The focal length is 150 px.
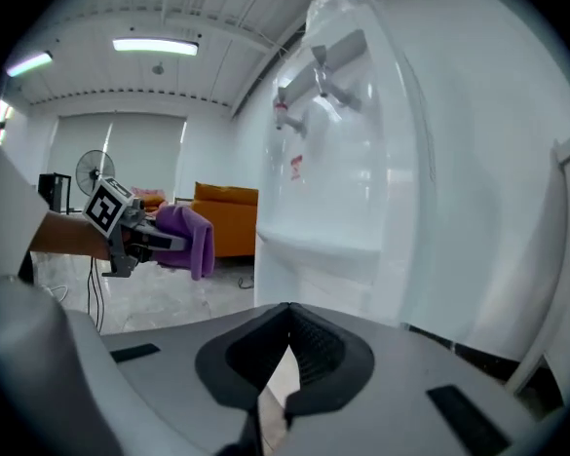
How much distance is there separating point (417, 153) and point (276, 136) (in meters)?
0.27

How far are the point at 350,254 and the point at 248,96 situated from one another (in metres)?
3.37

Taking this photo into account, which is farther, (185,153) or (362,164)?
(185,153)

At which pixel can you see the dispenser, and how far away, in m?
(363, 165), 0.143 m

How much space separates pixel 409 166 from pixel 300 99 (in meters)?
0.27

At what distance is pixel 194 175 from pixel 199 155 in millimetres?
436

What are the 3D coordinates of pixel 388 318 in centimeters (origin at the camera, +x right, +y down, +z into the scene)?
(8.4, 7.4, 9.3)

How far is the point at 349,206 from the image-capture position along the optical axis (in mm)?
159

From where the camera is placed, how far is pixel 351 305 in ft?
0.41

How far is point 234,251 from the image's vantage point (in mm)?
1069

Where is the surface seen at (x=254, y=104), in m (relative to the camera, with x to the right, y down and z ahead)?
(-0.500, -1.952, 1.927)

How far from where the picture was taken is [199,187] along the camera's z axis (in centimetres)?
90.6

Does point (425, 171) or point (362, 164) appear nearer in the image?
point (425, 171)

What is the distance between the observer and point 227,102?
8.379ft

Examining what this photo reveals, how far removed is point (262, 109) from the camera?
166.7 cm

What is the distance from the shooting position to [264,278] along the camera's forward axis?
0.940 feet

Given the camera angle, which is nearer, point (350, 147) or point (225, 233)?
point (350, 147)

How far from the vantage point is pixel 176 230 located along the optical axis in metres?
0.23
